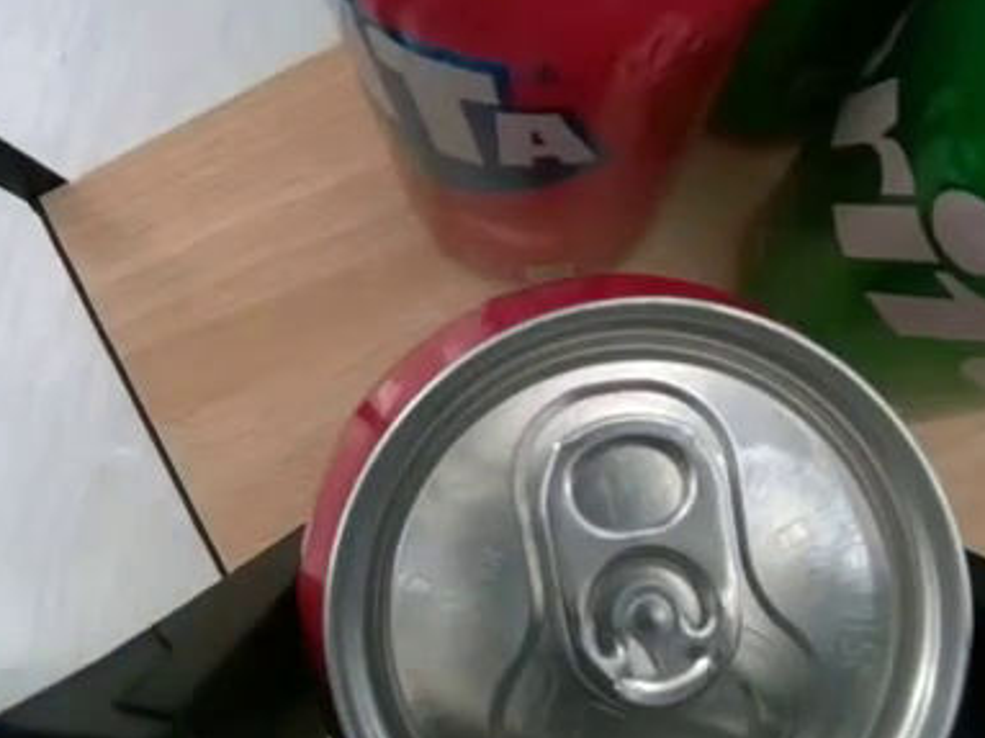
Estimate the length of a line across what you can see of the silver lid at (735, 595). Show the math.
Actual size: about 5.7 cm
Edges: (330, 595), (968, 595)
Size in pixels = 968 - 330 = 638 px
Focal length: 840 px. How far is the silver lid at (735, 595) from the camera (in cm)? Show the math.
Distance = focal length * actual size / size in pixels = 840 * 5.7 / 638 = 7.5 cm
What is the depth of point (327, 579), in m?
0.075
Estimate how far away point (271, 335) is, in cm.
20.5
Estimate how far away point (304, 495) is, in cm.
20.3
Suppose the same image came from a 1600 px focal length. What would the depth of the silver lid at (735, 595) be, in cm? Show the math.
Distance = focal length * actual size / size in pixels = 1600 * 5.7 / 638 = 14.3 cm
